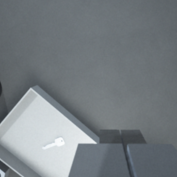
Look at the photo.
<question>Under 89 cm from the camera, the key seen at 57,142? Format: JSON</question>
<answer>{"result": true}</answer>
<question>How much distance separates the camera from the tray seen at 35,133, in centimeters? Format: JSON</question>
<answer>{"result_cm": 38.4}</answer>
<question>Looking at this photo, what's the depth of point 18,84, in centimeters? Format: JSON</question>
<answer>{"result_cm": 37.1}</answer>
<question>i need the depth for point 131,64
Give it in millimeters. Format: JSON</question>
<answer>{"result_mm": 345}</answer>
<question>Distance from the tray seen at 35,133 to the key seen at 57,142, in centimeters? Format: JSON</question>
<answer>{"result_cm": 5.1}</answer>
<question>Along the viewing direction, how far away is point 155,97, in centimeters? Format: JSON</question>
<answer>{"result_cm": 35.3}</answer>
